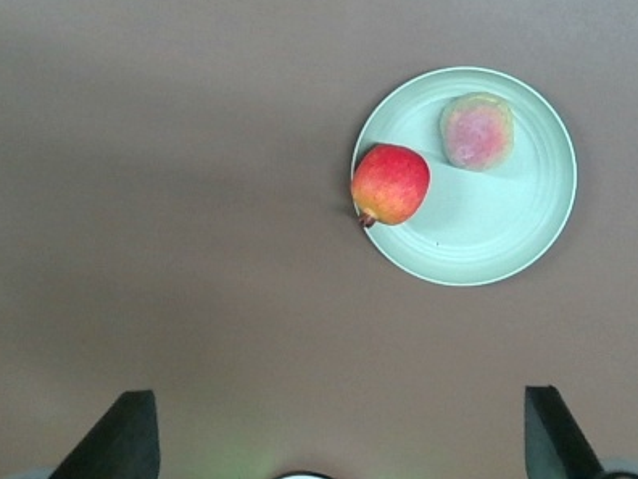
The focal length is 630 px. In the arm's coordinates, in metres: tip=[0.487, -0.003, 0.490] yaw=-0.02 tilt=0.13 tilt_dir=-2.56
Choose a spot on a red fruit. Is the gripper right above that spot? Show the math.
Red fruit: at (390, 178)
Spot straight below the gripper: (418, 139)
Gap right in the picture: about -0.023 m
Gap up in the picture: about -0.026 m
Picture right, in the arm's axes = (cos(yaw), sin(yaw)) = (cos(-0.02), sin(-0.02)) = (1.000, -0.020)
Picture up, in the arm's axes = (-sin(yaw), cos(yaw)) = (0.020, 1.000)
Move = gap right * picture right + gap up * picture up = -0.023 * (1.000, -0.020) + (-0.026) * (0.020, 1.000) = (-0.024, -0.026) m
New position = tip + move = (0.487, -0.003) + (-0.024, -0.026) = (0.463, -0.029) m
Length of the move = sqrt((-0.024)^2 + (-0.026)^2) = 0.035 m
Lined up (within 0.02 m)? 0.035 >= 0.02, so no
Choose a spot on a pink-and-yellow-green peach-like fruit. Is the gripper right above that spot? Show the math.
Pink-and-yellow-green peach-like fruit: at (477, 121)
Spot straight below the gripper: (418, 139)
Gap right in the picture: about 0.057 m
Gap up in the picture: about 0.024 m
Picture right, in the arm's axes = (cos(yaw), sin(yaw)) = (cos(-0.02), sin(-0.02)) = (1.000, -0.020)
Picture up, in the arm's axes = (-sin(yaw), cos(yaw)) = (0.020, 1.000)
Move = gap right * picture right + gap up * picture up = 0.057 * (1.000, -0.020) + 0.024 * (0.020, 1.000) = (0.057, 0.023) m
New position = tip + move = (0.487, -0.003) + (0.057, 0.023) = (0.544, 0.020) m
Length of the move = sqrt(0.057^2 + 0.023^2) = 0.061 m
Lined up (within 0.02 m)? 0.061 >= 0.02, so no
